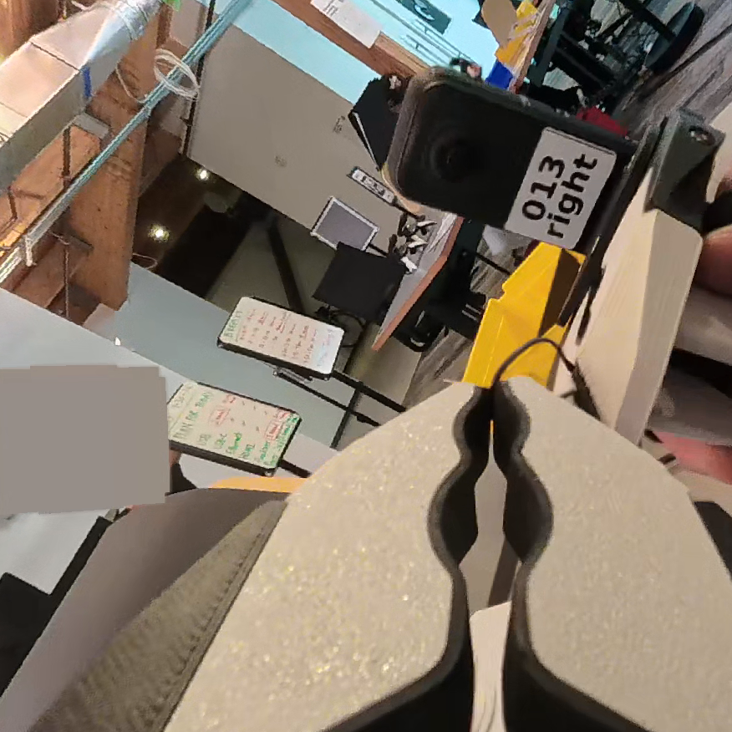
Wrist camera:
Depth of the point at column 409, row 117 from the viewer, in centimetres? 24.1 cm or so.
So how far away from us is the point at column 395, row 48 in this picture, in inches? Depth: 188.3 in.
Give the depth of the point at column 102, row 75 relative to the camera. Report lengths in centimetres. The camera is 443.7 cm from the point at column 102, row 75.
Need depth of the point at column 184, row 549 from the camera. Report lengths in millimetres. 710 mm or so.
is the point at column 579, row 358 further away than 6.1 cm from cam Yes
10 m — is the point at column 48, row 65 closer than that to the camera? Yes
